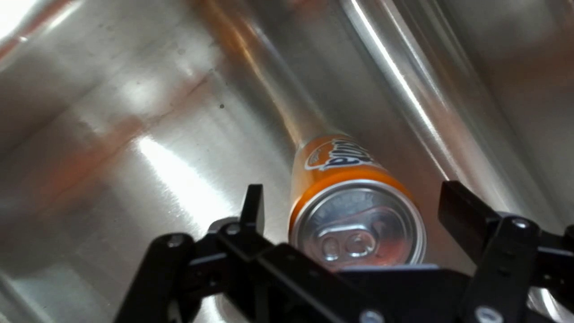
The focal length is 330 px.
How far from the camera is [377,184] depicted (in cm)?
13.1

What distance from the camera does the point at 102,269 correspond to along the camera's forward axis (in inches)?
9.30

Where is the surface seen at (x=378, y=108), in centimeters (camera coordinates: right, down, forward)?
(5.7, -3.5, 21.1)

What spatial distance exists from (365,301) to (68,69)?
0.15 m

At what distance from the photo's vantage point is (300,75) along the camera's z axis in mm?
207

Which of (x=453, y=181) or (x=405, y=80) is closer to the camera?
(x=453, y=181)

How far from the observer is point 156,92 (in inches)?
8.01

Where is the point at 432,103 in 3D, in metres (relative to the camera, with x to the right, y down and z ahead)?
(0.090, -0.038, 0.208)

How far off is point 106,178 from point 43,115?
5.6 cm

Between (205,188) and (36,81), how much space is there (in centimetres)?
11.2

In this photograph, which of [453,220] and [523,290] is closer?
[523,290]

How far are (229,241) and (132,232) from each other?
0.15 meters

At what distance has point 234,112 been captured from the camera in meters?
0.21

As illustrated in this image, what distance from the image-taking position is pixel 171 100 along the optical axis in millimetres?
207

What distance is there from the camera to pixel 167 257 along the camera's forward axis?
10.0 centimetres

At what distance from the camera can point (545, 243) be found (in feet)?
0.37

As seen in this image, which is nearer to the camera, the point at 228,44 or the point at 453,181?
the point at 453,181

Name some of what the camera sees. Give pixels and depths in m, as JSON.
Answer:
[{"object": "can", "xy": [354, 202], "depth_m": 0.133}]
